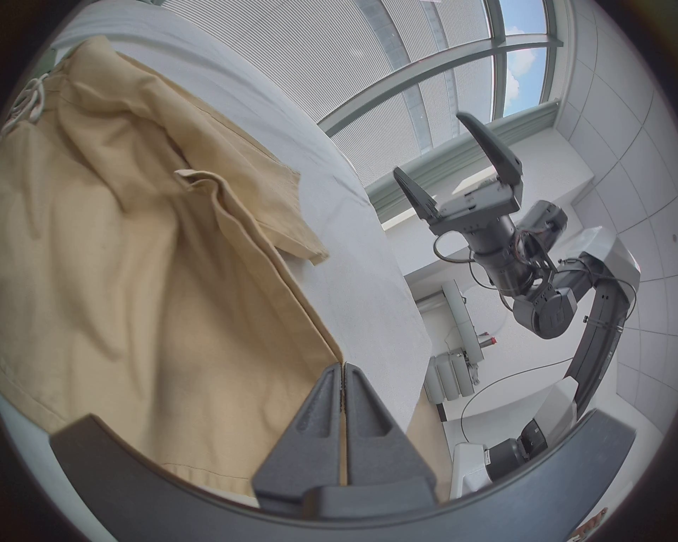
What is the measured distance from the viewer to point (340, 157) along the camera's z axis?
101.1 centimetres

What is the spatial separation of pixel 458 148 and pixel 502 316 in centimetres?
192.9

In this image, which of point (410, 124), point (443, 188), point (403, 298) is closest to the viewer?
point (403, 298)

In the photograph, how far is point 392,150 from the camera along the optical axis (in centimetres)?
136.8

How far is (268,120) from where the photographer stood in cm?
36.4

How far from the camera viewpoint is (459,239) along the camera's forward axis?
64.13 inches

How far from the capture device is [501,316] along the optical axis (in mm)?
1700

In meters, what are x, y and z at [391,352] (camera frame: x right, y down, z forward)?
(0.119, 0.181, 0.380)

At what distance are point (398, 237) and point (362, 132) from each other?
3.703ft

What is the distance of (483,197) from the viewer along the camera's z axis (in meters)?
0.14

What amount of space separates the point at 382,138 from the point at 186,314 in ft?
5.33

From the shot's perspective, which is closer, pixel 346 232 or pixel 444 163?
pixel 346 232

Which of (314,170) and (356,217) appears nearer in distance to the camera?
(314,170)

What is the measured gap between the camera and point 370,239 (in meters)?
0.64

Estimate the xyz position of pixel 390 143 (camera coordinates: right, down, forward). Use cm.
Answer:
(42.6, -105.3, 129.5)

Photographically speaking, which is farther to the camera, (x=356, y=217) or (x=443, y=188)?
(x=443, y=188)

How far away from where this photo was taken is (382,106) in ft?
3.19

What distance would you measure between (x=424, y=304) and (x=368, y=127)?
2.09m

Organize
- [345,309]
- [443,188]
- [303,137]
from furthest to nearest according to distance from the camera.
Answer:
[443,188]
[303,137]
[345,309]

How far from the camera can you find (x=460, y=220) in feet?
0.52

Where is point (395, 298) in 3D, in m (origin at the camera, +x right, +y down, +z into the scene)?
(0.186, 0.089, 0.577)

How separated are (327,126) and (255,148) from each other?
43.97 inches

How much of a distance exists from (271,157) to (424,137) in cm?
162.7
